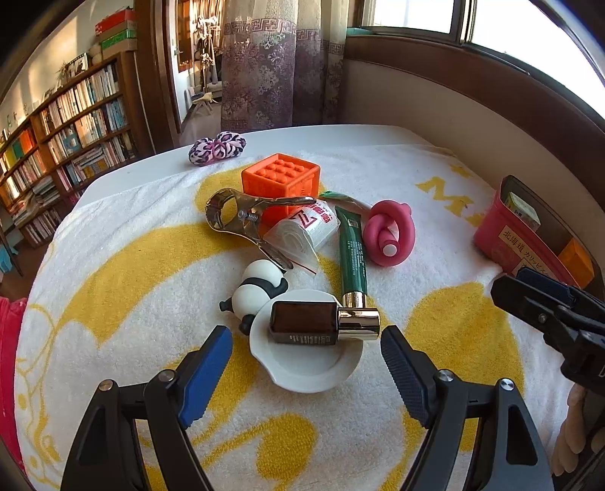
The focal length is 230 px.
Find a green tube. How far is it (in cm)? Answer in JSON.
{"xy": [354, 280], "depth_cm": 16.7}
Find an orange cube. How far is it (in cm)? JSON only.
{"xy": [280, 176], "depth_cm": 19.5}
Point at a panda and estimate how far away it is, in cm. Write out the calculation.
Location: (263, 282)
Edges: (235, 315), (277, 266)
Apparent size = sqrt((277 - 235)^2 + (315 - 266)^2) = 65 px
Real size ≈ 4.4 cm
Distance = focal length * real size / apparent size = 230 * 4.4 / 65 = 15.6 cm
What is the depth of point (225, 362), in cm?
10.1
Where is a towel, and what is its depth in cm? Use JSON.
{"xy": [135, 275], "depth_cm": 17.8}
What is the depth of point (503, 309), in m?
0.097
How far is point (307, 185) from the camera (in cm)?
20.6
